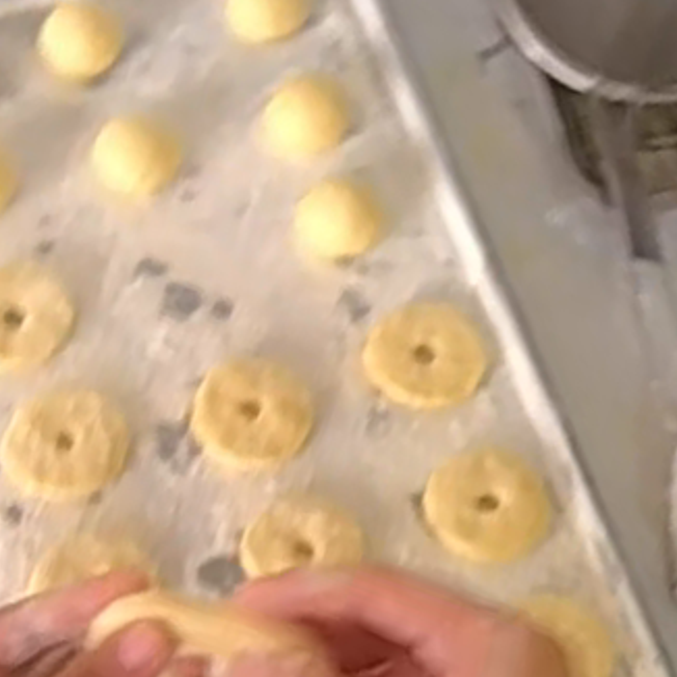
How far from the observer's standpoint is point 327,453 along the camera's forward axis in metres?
0.703

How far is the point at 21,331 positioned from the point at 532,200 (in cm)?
28.5

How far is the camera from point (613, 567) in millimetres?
671

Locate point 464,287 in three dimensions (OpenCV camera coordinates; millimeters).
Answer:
(67, -27, 754)

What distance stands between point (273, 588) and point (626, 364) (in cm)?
36.5

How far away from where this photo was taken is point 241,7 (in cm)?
83.5

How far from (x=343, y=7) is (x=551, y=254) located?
206 mm

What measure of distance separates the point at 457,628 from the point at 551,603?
0.293m

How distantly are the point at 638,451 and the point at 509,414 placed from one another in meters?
0.066

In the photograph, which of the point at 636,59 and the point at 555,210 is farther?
the point at 636,59

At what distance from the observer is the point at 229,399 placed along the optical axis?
2.324 ft

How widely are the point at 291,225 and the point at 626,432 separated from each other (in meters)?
0.213

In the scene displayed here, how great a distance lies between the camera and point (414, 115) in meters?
0.807

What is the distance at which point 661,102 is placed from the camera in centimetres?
81.7

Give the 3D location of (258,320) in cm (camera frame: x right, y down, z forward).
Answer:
(-4.3, -0.9, 74.5)

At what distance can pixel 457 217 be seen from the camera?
2.545ft

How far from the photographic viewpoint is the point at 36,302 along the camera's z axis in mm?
734

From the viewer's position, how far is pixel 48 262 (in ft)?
2.468

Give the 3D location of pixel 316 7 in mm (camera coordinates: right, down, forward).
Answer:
(-14, -194, 841)
